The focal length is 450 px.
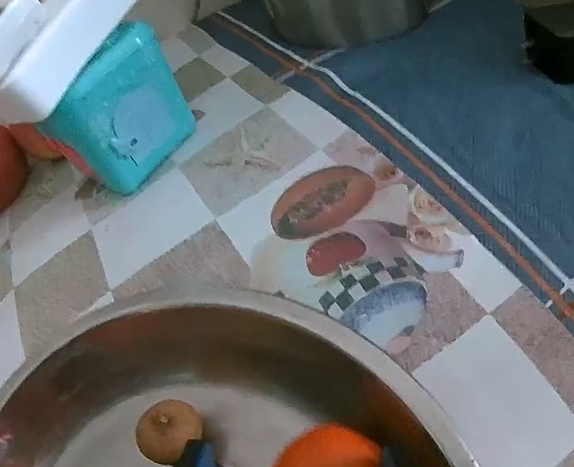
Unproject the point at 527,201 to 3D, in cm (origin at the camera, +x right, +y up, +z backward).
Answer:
(11.2, 2.0, -18.9)

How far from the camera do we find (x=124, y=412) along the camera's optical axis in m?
0.178

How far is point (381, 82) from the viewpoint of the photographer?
10.56 inches

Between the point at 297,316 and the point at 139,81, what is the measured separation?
169mm

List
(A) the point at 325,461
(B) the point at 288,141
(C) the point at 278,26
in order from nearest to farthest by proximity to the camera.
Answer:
(A) the point at 325,461 → (B) the point at 288,141 → (C) the point at 278,26

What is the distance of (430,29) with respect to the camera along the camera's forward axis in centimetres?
29.9

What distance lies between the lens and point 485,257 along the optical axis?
0.582 ft

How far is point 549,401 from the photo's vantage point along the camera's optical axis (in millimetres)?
134

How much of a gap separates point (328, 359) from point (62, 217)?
22.6 cm

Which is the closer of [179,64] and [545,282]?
[545,282]

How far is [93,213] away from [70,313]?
74 millimetres

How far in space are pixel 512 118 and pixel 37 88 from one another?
0.245 m

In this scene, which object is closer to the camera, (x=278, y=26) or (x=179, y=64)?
(x=278, y=26)

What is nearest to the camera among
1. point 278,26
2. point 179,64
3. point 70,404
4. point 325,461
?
point 325,461

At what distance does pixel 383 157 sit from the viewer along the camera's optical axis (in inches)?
8.87

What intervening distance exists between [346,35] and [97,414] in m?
0.294

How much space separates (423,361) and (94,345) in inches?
5.38

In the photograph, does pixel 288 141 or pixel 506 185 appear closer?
pixel 506 185

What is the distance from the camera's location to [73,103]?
0.683 ft

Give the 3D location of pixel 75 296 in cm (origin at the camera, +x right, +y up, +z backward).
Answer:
(-11.9, -3.1, -23.2)

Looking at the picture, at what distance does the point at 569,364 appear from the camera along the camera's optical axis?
14.0 centimetres

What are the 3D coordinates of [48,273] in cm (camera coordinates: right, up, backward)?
(-14.9, -1.8, -25.2)

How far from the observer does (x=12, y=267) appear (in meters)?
0.271
